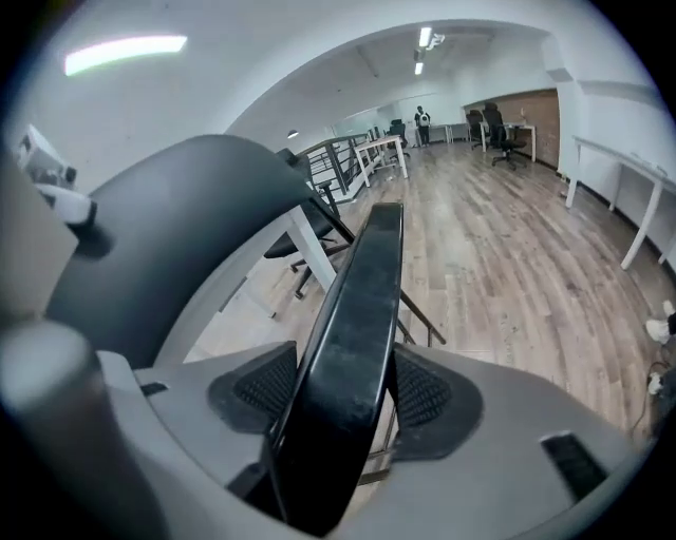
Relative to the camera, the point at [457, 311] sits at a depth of 702 millimeters.
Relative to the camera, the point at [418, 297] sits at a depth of 861 millimeters.
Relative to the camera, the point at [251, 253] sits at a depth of 304 millimeters.
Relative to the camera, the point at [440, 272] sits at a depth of 918 millimeters.
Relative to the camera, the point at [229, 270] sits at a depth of 264 millimeters.
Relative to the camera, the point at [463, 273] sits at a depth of 840 millimeters.
